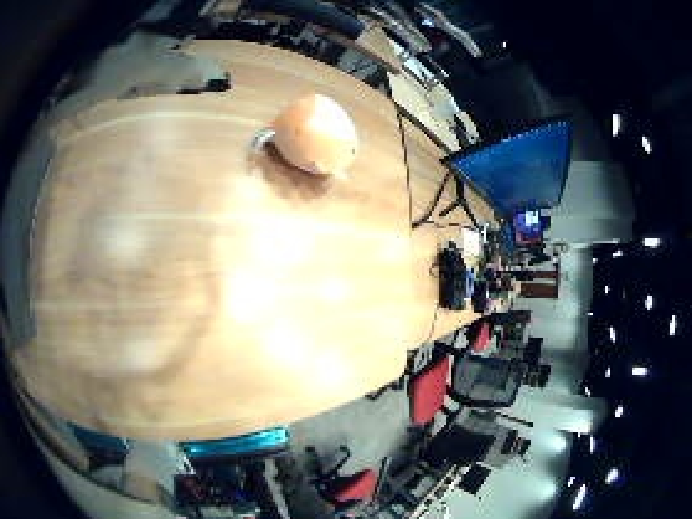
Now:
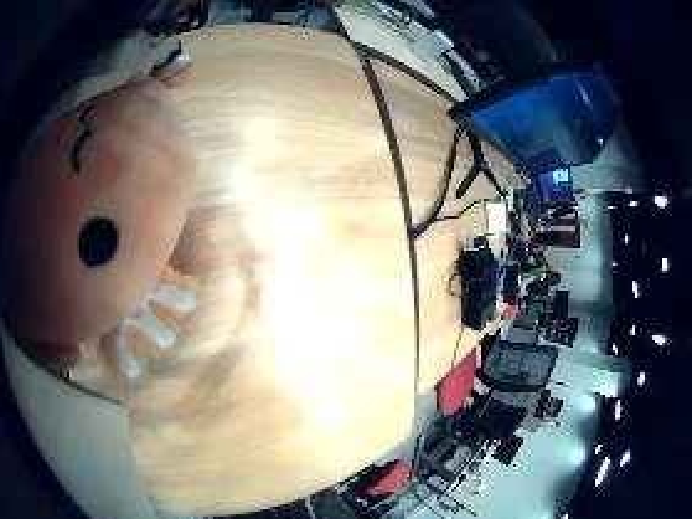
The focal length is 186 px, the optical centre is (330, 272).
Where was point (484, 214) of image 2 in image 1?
[460, 235]
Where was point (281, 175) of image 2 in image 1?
[362, 168]
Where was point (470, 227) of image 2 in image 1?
[448, 238]
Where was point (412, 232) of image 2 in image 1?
[412, 223]
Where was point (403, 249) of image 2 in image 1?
[407, 224]
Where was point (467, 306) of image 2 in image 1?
[443, 289]
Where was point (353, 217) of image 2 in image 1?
[387, 198]
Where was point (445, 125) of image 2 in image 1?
[439, 169]
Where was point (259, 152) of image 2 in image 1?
[355, 155]
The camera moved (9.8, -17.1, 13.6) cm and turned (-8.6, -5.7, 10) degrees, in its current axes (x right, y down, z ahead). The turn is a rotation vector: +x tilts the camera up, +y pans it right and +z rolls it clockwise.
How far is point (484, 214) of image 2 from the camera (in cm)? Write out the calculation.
Match in image 1: (460, 235)
Lens distortion: too large to triangulate
Depth ≈ 44.2 cm
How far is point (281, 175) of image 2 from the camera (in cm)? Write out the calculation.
Match in image 1: (362, 168)
Lens distortion: too large to triangulate
Depth ≈ 15.3 cm
